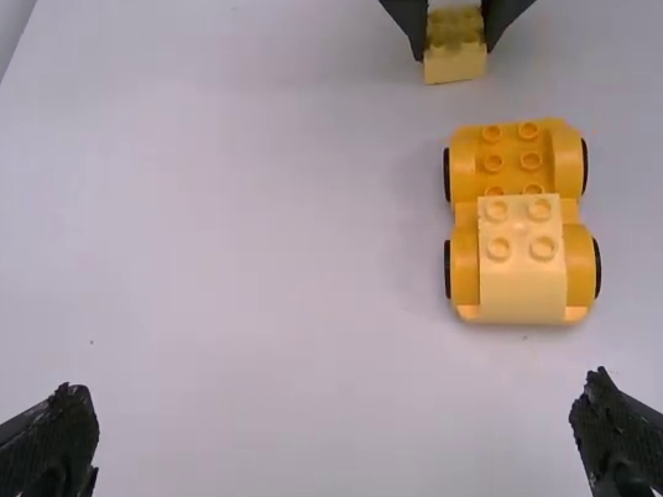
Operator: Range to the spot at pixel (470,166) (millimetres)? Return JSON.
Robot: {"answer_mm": 214}
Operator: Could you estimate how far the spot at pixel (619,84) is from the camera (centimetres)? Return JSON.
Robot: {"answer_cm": 24.1}
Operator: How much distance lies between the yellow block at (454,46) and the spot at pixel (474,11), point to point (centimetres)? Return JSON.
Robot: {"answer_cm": 2.2}
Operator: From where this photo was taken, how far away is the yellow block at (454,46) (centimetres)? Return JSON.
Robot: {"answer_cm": 25.0}
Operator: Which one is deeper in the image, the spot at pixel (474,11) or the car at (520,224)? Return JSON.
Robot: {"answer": "spot at pixel (474,11)"}
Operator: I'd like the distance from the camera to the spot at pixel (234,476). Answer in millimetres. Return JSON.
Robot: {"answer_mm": 226}
